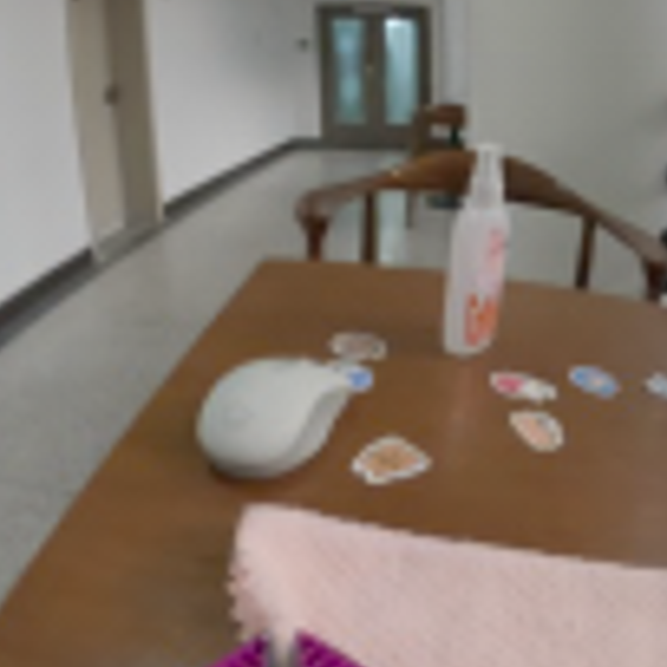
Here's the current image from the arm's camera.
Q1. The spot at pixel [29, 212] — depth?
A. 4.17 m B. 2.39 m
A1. B. 2.39 m

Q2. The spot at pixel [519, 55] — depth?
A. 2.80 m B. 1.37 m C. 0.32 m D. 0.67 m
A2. B. 1.37 m

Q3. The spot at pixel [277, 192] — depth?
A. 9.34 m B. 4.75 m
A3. B. 4.75 m

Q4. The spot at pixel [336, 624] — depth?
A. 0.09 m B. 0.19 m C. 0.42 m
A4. B. 0.19 m

